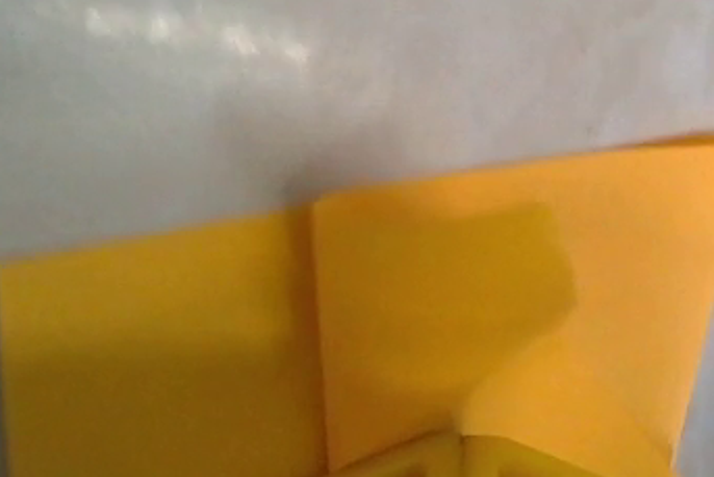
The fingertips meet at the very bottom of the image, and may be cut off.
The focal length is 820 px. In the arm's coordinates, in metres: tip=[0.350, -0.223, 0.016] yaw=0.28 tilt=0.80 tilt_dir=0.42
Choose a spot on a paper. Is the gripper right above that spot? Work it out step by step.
Paper: pixel (511, 273)
Going straight down, the gripper lands at: (450, 467)
Error right in the picture ≈ 0.008 m
Error up in the picture ≈ 0.023 m
Picture right, in the arm's axes = (cos(yaw), sin(yaw)) = (cos(0.28), sin(0.28)) = (0.961, 0.276)
Picture up, in the arm's axes = (-sin(yaw), cos(yaw)) = (-0.276, 0.961)
Move = error right * picture right + error up * picture up = 0.008 * (0.961, 0.276) + 0.023 * (-0.276, 0.961) = (0.001, 0.024) m
Target = tip + move = (0.350, -0.223) + (0.001, 0.024) = (0.351, -0.199) m
Distance to move = sqrt(0.001^2 + 0.024^2) = 0.024 m
Lined up (within 0.02 m)? 0.024 >= 0.02, so no
